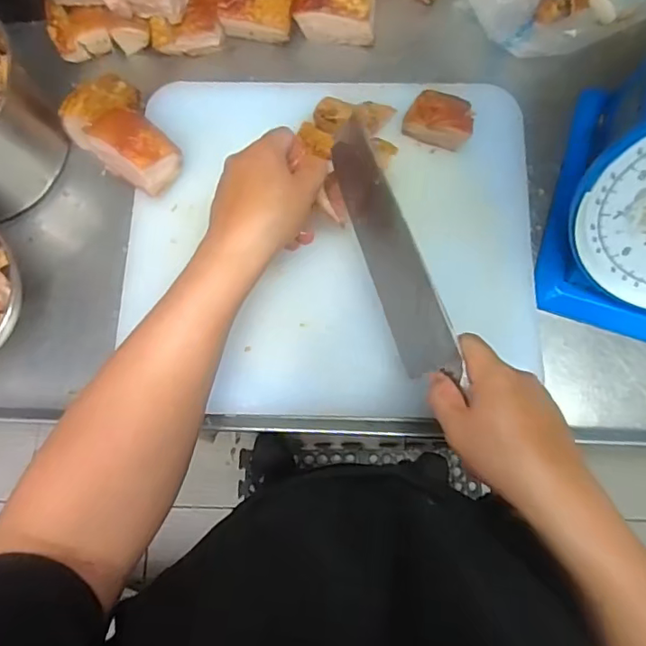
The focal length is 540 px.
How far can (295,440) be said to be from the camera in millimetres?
1292

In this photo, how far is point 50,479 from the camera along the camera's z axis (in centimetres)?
31.2

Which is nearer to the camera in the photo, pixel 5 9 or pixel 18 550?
pixel 18 550

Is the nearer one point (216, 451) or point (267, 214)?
point (267, 214)

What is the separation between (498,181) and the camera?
1.723 feet

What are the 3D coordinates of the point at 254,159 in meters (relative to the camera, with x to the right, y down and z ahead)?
(-0.050, -0.121, 0.387)

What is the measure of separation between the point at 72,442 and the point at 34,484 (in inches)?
1.12

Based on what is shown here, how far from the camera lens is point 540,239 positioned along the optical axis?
55.1 cm

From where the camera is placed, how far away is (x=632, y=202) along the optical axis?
0.44 m

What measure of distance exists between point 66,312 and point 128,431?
0.884 feet

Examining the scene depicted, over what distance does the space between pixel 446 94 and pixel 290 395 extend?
33.8 centimetres

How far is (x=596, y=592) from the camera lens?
1.020 ft

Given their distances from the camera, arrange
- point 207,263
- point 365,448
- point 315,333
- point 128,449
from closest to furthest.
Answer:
1. point 128,449
2. point 207,263
3. point 315,333
4. point 365,448

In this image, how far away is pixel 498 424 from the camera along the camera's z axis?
1.111ft

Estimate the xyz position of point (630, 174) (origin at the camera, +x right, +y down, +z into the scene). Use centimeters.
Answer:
(24.6, -11.9, 42.0)

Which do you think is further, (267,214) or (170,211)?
(170,211)

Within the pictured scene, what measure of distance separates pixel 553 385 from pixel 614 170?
7.93 inches

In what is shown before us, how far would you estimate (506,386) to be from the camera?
348mm

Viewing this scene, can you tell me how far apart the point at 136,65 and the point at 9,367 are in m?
0.36

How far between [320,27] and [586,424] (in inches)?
19.48

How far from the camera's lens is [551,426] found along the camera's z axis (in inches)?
13.60

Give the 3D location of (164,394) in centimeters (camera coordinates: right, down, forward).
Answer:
(-10.2, 4.5, 35.0)

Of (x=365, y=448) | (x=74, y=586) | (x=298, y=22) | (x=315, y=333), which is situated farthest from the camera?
(x=365, y=448)
